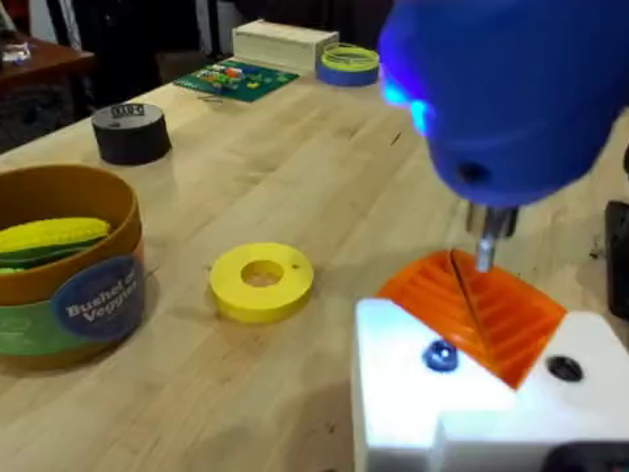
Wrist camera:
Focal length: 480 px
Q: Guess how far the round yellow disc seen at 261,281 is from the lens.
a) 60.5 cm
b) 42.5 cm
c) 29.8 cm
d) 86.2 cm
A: b)
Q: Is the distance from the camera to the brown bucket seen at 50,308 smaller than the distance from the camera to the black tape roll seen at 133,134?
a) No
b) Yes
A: b)
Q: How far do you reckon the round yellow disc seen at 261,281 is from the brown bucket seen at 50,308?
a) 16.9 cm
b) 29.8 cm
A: a)
